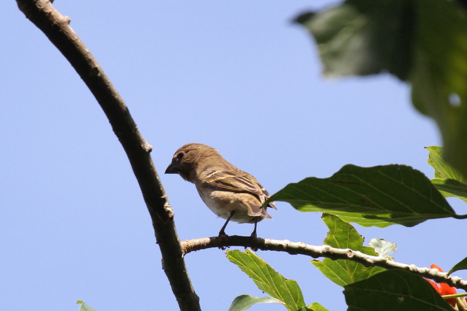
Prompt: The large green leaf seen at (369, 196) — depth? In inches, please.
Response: approximately 22.7 in

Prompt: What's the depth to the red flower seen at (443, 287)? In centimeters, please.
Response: approximately 65.7 cm

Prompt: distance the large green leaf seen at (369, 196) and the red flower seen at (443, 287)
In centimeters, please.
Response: approximately 14.8 cm

